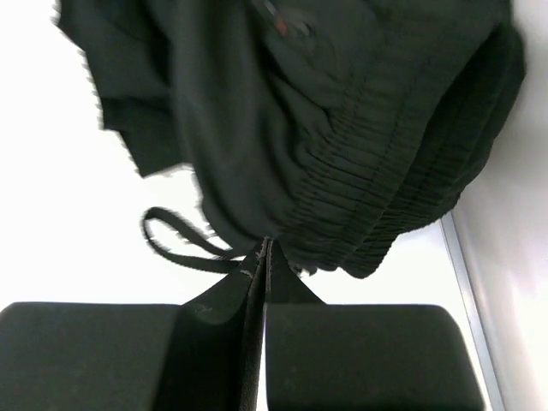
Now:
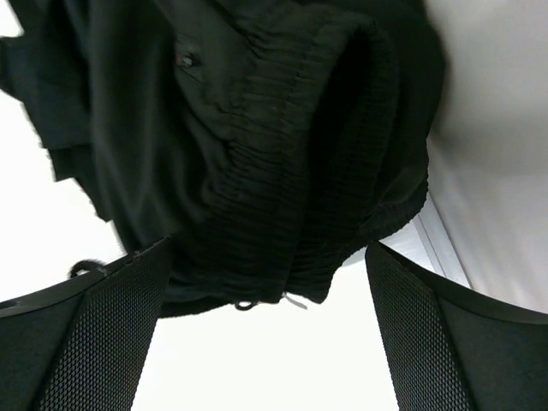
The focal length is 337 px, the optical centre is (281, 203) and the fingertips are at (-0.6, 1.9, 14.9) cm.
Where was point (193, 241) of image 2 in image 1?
[280, 197]
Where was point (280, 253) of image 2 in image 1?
[367, 219]
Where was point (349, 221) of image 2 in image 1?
[434, 196]
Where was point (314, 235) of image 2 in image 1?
[397, 206]
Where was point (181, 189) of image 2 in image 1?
[278, 148]
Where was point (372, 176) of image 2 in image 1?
[462, 159]
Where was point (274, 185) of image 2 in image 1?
[377, 154]
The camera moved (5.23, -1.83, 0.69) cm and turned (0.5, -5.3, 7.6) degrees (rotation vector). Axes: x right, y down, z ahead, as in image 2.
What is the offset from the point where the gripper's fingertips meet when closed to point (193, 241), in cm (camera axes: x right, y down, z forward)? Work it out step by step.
Same point in image 1: (280, 197)
Lens distortion: small
With the camera's turn undone = (280, 197) rotated by (-0.5, 5.3, -7.6) degrees = (311, 198)
Disparity in x = 311 - 193 = 118 px
Pixels from centre = 311 - 281 = 30 px
Depth = (focal length × move right - pixels from centre × move ahead) / disparity = (337 × 5.23 - 30 × 0.69) / 118 = (1762.51 - 20.7) / 118 = 1741.81 / 118 = 14.8 cm
Right of the camera = (x - centre x) × depth / focal length = (193 - 281) × 14.8 / 337 = -3.9 cm
Down from the camera = (y - centre y) × depth / focal length = (241 - 203) × 14.8 / 337 = 1.7 cm
Offset = (right, down, depth) - fingertips = (-3.9, 1.7, 14.8) - (-0.6, 1.9, 14.9) = (-3.3, -0.2, -0.1) cm
Between the fingers? maybe
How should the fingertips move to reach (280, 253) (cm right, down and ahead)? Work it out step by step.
Same point in image 1: (367, 219)
Lens distortion: small
With the camera's turn undone = (367, 219) rotated by (-0.5, 5.3, -7.6) degrees = (403, 208)
Disparity in x = 403 - 280 = 123 px
Pixels from centre = 403 - 281 = 122 px
Depth = (focal length × move right - pixels from centre × move ahead) / disparity = (337 × 5.23 - 122 × 0.69) / 123 = (1762.51 - 84.18) / 123 = 1678.33 / 123 = 13.6 cm
Right of the camera = (x - centre x) × depth / focal length = (280 - 281) × 13.6 / 337 = 0.0 cm
Down from the camera = (y - centre y) × depth / focal length = (253 - 203) × 13.6 / 337 = 2.0 cm
Offset = (right, down, depth) - fingertips = (0.0, 2.0, 13.6) - (-0.6, 1.9, 14.9) = (0.6, 0.1, -1.3) cm
Between the fingers? yes
